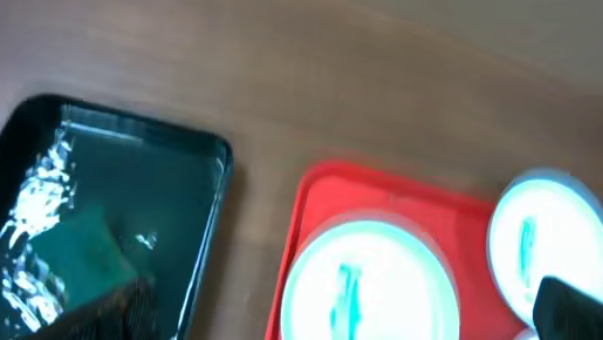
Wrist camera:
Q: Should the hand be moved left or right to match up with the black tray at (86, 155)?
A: Left.
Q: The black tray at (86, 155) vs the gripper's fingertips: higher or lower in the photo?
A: Higher.
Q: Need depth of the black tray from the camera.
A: 14.1 inches.
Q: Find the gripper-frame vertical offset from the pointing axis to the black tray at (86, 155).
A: Down 3.1 inches.
